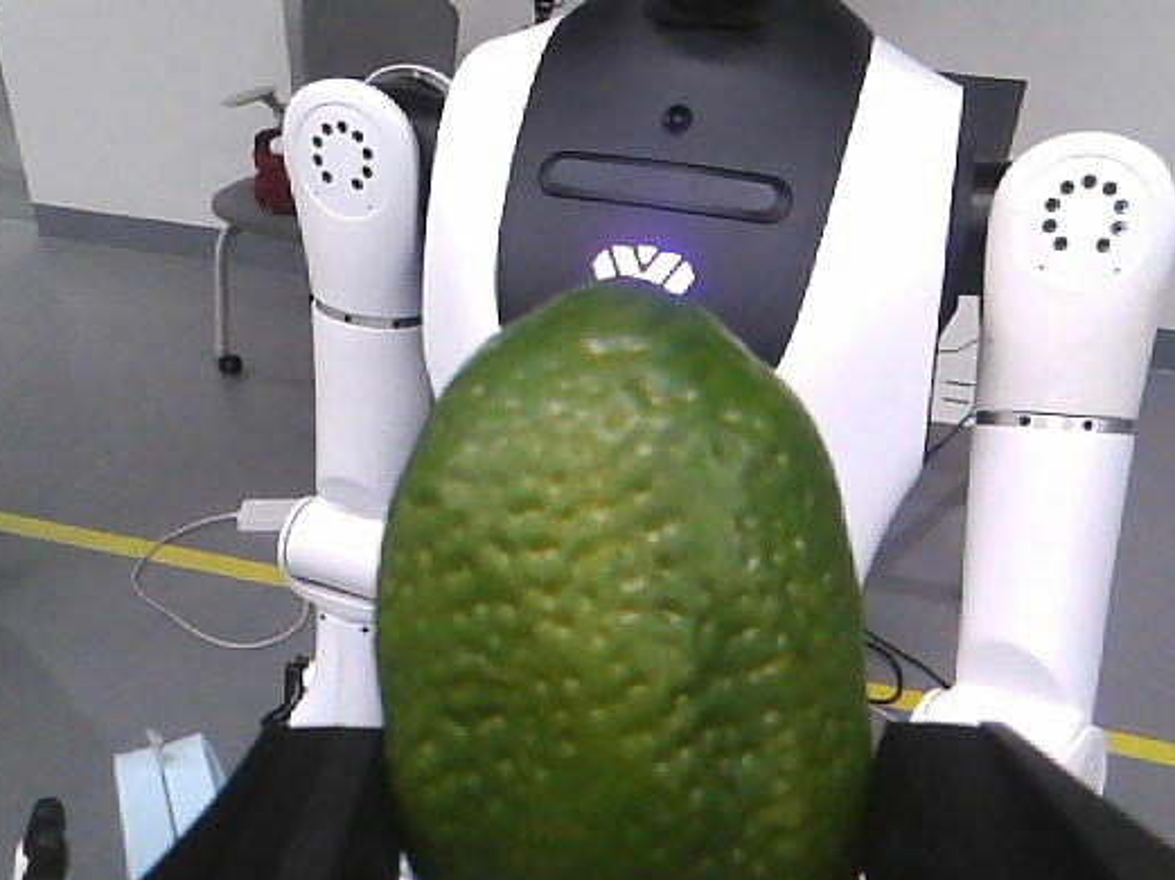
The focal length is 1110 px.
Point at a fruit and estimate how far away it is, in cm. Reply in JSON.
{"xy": [621, 619], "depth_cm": 10.2}
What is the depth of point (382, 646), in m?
0.118
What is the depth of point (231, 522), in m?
2.432
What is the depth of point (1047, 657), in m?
0.616
